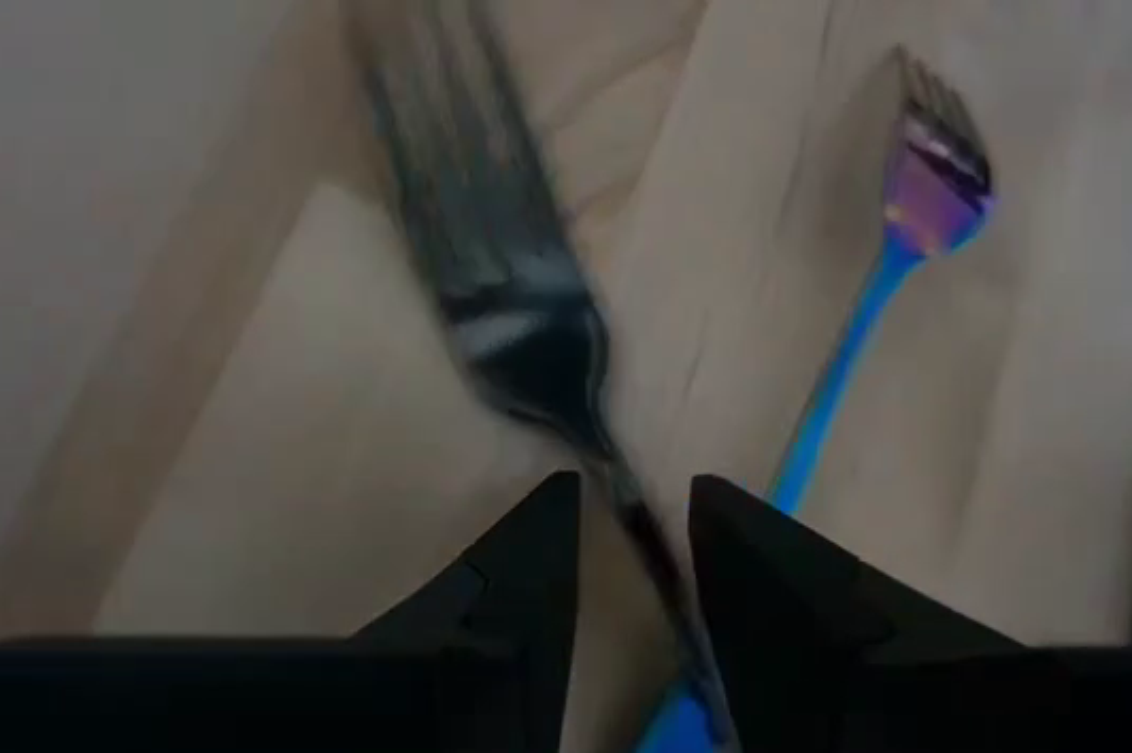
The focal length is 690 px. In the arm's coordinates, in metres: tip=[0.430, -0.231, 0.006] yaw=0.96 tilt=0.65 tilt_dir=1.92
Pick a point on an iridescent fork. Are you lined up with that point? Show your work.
Iridescent fork: pixel (879, 288)
Where the gripper would land if lowered straight down: (630, 509)
Error right in the picture ≈ 0.055 m
Error up in the picture ≈ 0.043 m
Picture right, in the arm's axes = (cos(yaw), sin(yaw)) = (cos(0.96), sin(0.96)) = (0.574, 0.819)
Picture up, in the arm's axes = (-sin(yaw), cos(yaw)) = (-0.819, 0.574)
Move = error right × picture right + error up × picture up = 0.055 × (0.574, 0.819) + 0.043 × (-0.819, 0.574) = (-0.004, 0.070) m
Target = tip + move = (0.430, -0.231) + (-0.004, 0.070) = (0.426, -0.161) m
Length of the move = √((-0.004)² + 0.070²) = 0.070 m
Lined up (within 0.02 m)? 0.070 ≥ 0.02, so no
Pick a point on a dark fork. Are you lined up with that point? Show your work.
Dark fork: pixel (481, 277)
Where the gripper would land if lowered straight down: (630, 509)
Error right in the picture ≈ -0.027 m
Error up in the picture ≈ 0.035 m
Picture right, in the arm's axes = (cos(yaw), sin(yaw)) = (cos(0.96), sin(0.96)) = (0.574, 0.819)
Picture up, in the arm's axes = (-sin(yaw), cos(yaw)) = (-0.819, 0.574)
Move = error right × picture right + error up × picture up = -0.027 × (0.574, 0.819) + 0.035 × (-0.819, 0.574) = (-0.044, -0.002) m
Target = tip + move = (0.430, -0.231) + (-0.044, -0.002) = (0.386, -0.233) m
Length of the move = √((-0.044)² + (-0.002)²) = 0.044 m
Lined up (within 0.02 m)? 0.044 ≥ 0.02, so no
